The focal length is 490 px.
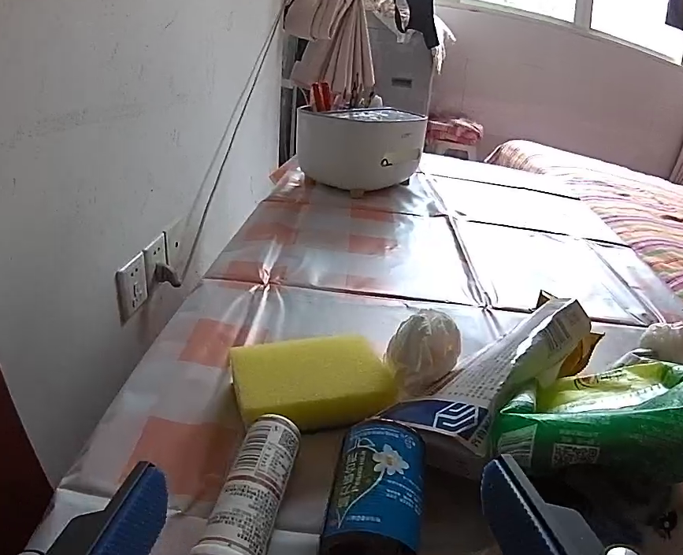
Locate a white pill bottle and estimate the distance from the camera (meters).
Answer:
(241, 509), 0.184 meters

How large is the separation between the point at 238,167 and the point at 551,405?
1.131 metres

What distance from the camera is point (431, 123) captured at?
2347 mm

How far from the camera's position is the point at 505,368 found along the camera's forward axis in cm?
24.1

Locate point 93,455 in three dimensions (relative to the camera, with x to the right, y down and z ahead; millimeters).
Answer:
(-139, 97, 232)

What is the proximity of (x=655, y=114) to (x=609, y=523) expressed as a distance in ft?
10.170

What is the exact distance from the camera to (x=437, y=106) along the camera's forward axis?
258.4 cm

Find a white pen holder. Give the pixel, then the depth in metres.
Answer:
[359,146], 0.667 metres

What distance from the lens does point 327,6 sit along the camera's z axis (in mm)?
1509

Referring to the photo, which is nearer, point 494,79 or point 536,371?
point 536,371

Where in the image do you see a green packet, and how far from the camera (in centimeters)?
(608,429), 17.2 centimeters

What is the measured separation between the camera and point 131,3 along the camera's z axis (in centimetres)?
57.5

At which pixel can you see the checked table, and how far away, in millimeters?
(363,257), 509 millimeters

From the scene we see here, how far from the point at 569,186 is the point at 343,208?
0.660 metres

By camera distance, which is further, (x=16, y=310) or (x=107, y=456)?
(x=16, y=310)

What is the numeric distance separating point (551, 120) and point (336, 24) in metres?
1.554

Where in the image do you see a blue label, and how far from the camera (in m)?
[371, 517], 0.172 m

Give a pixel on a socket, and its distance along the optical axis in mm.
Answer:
(136, 276), 725 mm

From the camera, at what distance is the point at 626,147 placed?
252.5cm

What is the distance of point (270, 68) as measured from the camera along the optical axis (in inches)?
56.15

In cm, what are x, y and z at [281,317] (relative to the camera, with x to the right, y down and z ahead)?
(-4.8, 3.2, 38.4)

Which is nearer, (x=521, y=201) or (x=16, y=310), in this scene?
(x=16, y=310)

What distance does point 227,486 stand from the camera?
19.8 centimetres
